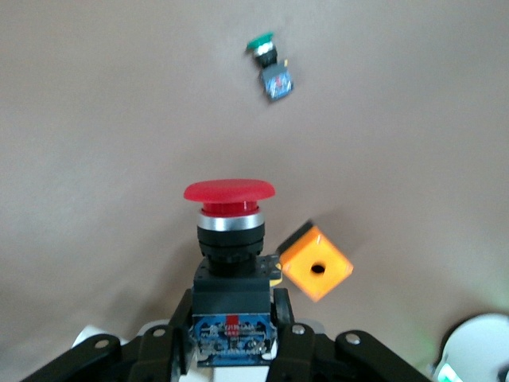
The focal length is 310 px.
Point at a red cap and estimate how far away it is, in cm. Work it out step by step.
Pixel: (227, 198)
Opposite edges: (184, 198), (268, 198)
Span in pixels = 268 - 184 = 84 px
Actual span ≈ 3.6 cm
Distance = focal length · actual span / span in pixels = 310 · 3.6 / 84 = 13.3 cm
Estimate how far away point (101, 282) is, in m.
0.497
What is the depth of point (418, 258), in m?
0.514
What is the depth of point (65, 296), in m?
0.500
